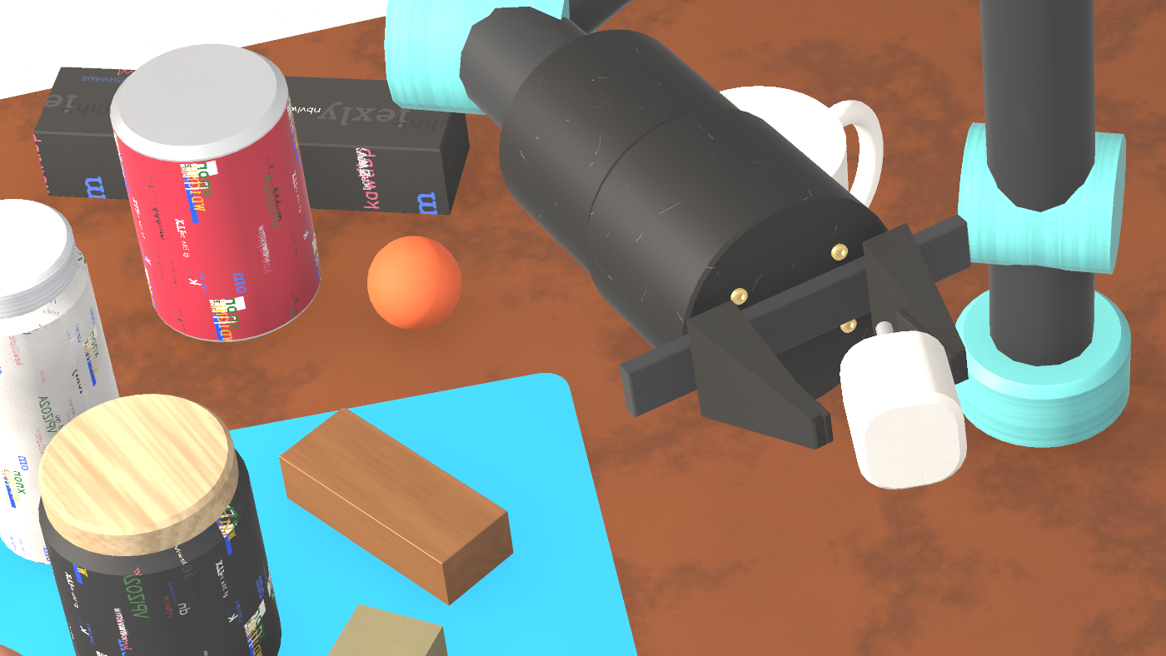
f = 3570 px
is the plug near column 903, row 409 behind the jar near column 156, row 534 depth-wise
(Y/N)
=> N.
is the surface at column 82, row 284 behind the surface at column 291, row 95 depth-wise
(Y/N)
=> N.
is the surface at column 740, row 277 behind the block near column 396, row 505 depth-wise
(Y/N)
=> N.
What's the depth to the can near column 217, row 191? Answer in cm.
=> 146 centimeters.
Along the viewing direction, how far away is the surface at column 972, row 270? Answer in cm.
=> 151 centimeters.
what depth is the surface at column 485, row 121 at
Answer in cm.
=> 161 centimeters.
